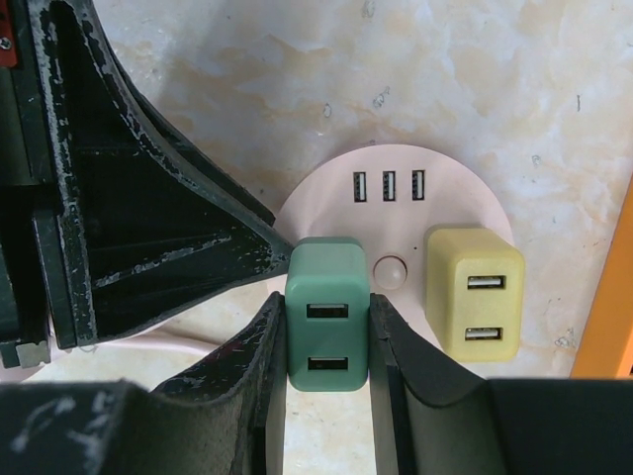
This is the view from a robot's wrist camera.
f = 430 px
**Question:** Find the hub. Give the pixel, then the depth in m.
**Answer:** (388,223), 0.177 meters

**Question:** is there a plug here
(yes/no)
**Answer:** yes

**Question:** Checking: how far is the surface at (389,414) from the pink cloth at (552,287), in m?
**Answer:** pink cloth not found

